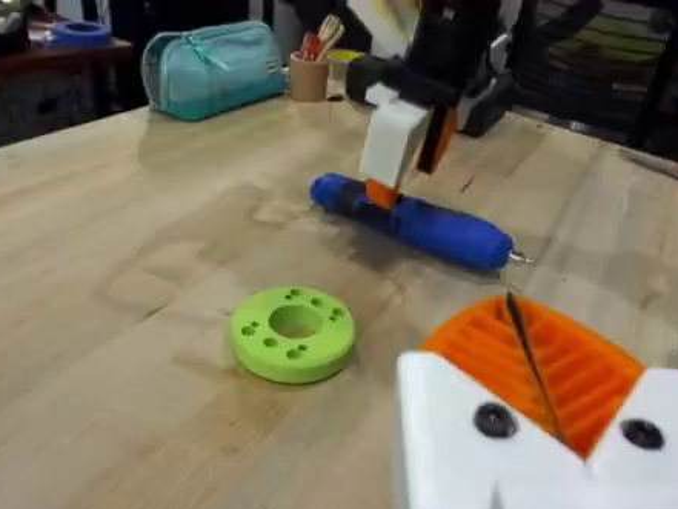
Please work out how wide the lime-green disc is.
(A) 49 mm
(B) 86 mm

B

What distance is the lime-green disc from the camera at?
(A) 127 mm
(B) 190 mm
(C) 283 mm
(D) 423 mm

D

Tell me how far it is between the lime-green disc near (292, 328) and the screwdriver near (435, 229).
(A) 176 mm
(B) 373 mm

A

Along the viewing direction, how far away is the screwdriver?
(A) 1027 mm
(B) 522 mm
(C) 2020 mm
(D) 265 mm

B

